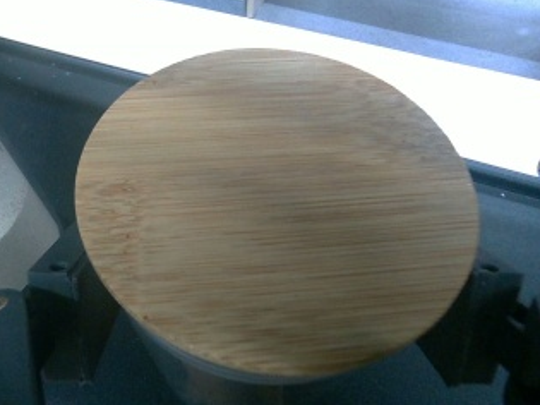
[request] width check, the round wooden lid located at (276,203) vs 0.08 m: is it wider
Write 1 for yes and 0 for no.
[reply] 0
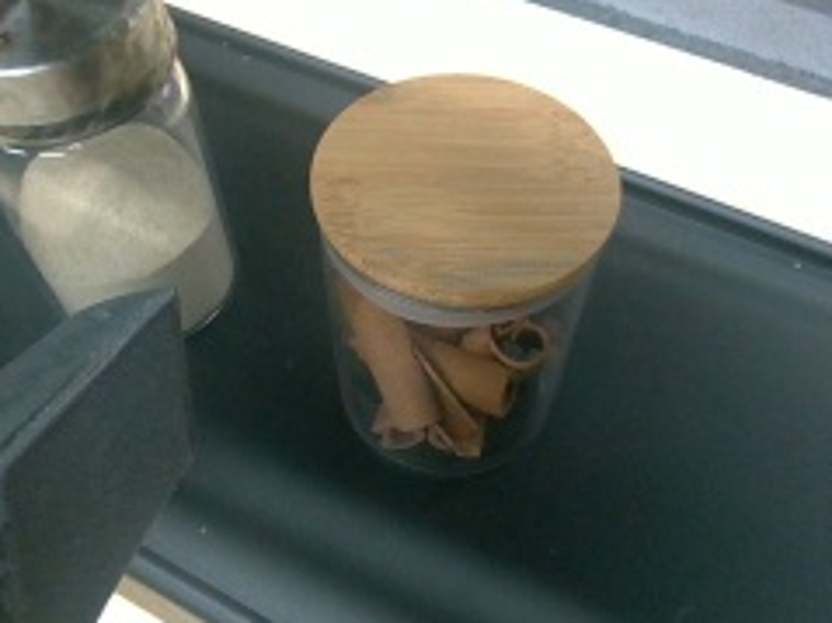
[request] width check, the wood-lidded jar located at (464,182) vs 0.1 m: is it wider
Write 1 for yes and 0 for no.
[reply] 0
